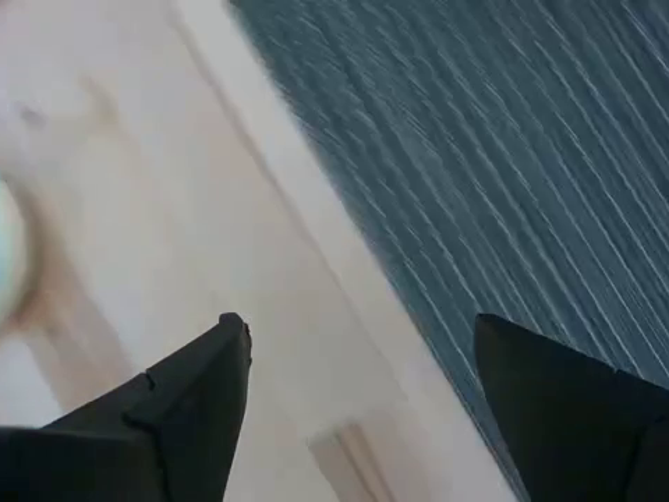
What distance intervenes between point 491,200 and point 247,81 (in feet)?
0.336

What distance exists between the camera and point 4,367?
196 mm

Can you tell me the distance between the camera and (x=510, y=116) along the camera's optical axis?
16.3cm

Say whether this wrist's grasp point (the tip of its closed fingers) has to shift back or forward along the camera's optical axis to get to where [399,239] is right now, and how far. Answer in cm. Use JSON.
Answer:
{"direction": "forward", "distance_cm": 6.0}

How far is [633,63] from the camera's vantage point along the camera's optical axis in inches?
6.18

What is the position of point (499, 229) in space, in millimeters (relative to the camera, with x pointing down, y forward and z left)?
(-8, 165, -59)

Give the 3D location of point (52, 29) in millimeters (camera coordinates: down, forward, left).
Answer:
(-93, 187, 119)

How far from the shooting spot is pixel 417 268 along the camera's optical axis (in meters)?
0.169

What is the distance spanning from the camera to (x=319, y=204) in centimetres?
17.3

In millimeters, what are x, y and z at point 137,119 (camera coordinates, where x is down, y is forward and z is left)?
(-54, 183, 80)

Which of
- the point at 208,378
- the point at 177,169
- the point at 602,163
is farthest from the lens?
the point at 177,169

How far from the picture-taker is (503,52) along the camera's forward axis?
16.2 cm

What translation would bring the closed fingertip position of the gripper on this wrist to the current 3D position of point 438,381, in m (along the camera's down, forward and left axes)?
(0.029, 0.060, -0.031)

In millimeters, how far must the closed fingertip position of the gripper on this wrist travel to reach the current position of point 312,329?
69

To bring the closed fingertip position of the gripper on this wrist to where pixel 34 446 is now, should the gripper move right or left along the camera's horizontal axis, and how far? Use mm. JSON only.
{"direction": "left", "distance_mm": 33}

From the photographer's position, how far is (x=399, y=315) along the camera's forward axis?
17.1 centimetres

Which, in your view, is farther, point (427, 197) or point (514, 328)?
point (427, 197)

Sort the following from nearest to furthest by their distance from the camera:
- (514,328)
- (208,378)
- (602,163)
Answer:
(208,378)
(514,328)
(602,163)

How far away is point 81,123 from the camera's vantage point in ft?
0.611

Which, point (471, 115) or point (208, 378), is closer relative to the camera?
point (208, 378)

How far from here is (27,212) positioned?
191 millimetres

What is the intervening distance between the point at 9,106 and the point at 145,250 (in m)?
0.089

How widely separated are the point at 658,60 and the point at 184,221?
0.588 feet

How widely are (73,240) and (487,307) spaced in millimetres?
169

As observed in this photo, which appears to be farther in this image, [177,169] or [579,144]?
[177,169]

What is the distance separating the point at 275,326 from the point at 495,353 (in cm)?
9.9

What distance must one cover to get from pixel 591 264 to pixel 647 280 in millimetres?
19
